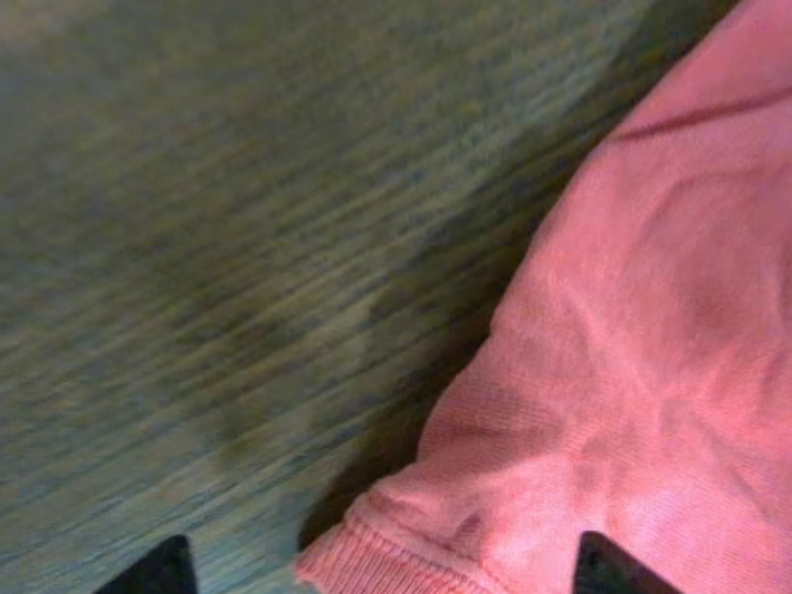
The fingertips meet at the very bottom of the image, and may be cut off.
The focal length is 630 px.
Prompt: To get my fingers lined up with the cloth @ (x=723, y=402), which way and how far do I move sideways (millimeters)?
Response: Best guess: 65 millimeters right.

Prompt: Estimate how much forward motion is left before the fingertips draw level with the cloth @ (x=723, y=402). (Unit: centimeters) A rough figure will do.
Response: Estimated 3 centimeters.

